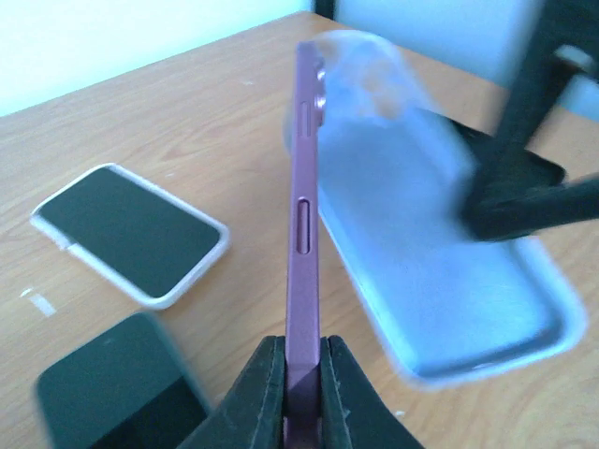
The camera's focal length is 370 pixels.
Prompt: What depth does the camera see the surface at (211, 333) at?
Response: Depth: 23 cm.

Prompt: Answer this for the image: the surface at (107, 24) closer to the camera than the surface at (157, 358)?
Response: no

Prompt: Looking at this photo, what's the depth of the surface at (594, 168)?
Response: Looks like 32 cm.

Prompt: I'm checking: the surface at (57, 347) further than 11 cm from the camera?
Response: yes

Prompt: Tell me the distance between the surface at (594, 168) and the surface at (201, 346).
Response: About 36 cm.

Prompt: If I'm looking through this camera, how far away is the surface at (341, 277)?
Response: Close to 25 cm.

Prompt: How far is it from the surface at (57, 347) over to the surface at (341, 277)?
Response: Roughly 18 cm.

